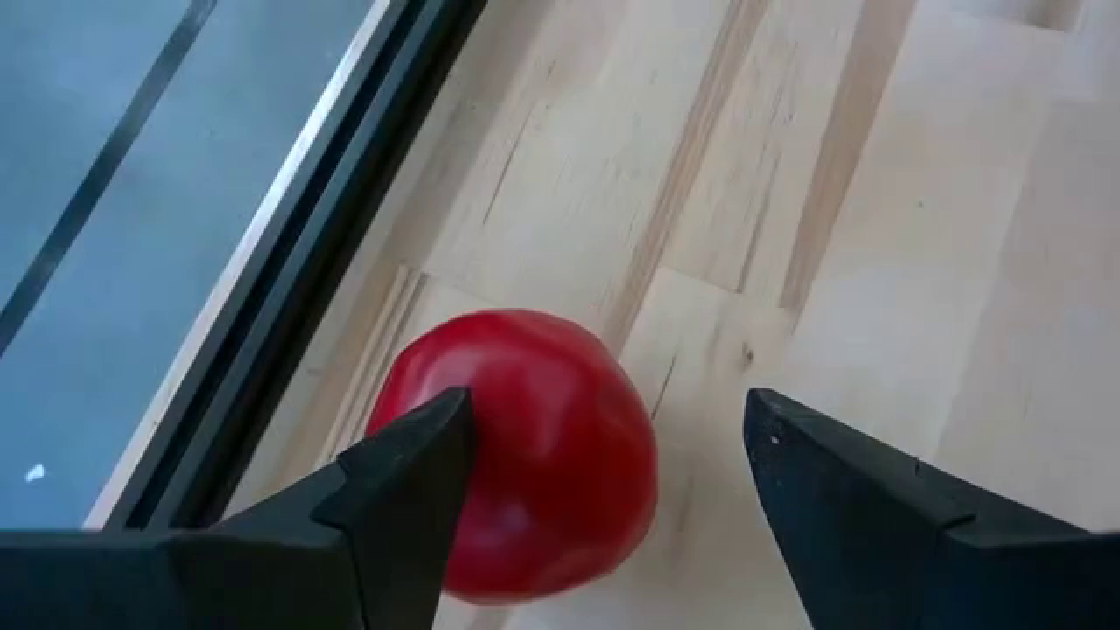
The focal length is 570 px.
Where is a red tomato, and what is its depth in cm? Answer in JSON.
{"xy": [562, 496], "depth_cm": 10.9}
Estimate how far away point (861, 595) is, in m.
0.072
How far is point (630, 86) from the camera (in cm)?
17.7
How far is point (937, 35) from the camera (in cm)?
16.4
